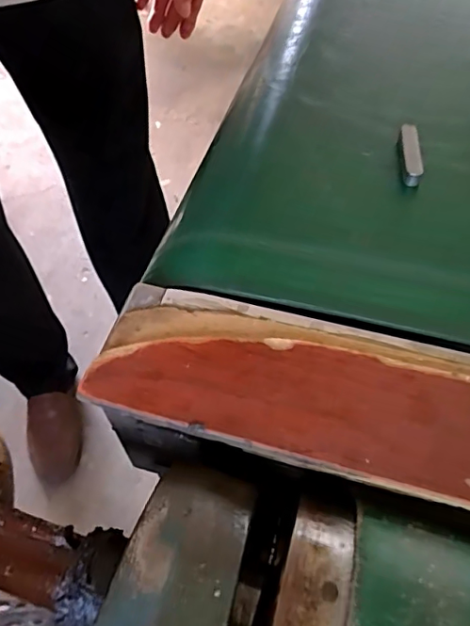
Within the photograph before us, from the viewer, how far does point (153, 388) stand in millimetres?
149

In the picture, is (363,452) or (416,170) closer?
(363,452)

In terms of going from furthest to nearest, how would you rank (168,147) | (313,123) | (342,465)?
1. (168,147)
2. (313,123)
3. (342,465)

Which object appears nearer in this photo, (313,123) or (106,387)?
(106,387)

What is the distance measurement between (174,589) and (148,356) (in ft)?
0.205

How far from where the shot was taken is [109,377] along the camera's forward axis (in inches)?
5.95

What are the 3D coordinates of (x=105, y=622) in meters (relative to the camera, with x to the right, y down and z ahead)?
(-0.027, 0.065, 0.113)

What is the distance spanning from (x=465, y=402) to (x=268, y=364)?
54 millimetres

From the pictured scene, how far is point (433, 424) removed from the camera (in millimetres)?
142

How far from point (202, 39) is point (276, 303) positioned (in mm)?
1905

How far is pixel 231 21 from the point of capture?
1.975m

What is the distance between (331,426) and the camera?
0.142 meters

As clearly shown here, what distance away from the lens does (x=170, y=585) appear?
11.7cm

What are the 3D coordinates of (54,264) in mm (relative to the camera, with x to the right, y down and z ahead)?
(-459, -125, 1335)

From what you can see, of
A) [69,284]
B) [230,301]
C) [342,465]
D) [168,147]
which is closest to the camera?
[342,465]

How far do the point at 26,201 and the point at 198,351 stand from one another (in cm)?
144.8

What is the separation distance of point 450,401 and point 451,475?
0.80 inches

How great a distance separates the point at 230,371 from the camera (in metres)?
0.152

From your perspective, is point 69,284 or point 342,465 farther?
point 69,284

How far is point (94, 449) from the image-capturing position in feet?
3.414

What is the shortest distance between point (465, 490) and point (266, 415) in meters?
0.052

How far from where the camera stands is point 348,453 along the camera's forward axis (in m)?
0.138

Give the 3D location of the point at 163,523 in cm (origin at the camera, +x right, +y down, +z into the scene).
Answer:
(-1.7, 5.0, 12.7)
